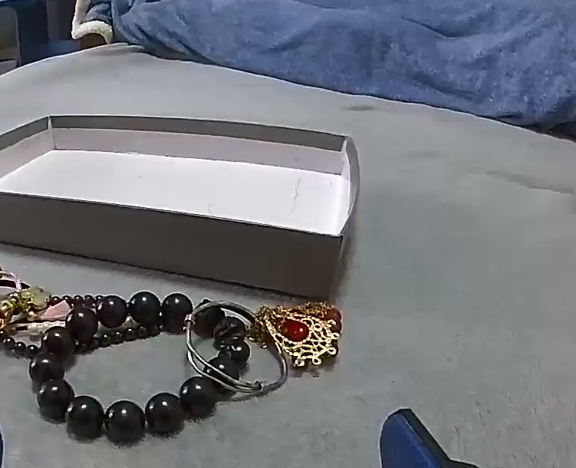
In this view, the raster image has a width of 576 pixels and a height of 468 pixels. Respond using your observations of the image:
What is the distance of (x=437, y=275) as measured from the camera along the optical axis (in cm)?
28.4

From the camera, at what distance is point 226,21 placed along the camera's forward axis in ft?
3.423

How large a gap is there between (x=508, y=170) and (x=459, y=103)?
0.444 meters

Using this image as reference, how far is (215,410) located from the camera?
169 mm

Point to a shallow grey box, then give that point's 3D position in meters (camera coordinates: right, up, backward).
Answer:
[116,235], at (-0.091, 0.000, -0.242)

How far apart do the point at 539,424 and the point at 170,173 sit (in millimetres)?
322

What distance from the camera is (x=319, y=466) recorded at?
0.491 ft

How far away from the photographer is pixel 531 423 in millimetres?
177

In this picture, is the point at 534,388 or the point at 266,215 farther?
the point at 266,215

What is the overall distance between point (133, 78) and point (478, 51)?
72.4cm

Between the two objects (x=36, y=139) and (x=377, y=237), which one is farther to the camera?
(x=36, y=139)

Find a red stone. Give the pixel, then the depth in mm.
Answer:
[301, 334], 204 mm

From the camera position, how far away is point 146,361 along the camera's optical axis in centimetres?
18.7

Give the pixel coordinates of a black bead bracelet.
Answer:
(116, 411)

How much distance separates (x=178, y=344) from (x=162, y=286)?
4.9cm

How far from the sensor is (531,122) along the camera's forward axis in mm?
860

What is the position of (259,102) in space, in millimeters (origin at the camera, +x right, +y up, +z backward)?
(-37, 195, -683)

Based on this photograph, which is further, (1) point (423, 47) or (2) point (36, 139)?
(1) point (423, 47)

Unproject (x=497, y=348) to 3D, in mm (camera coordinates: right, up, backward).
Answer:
(111, -55, -224)

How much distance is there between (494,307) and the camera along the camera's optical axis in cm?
25.9
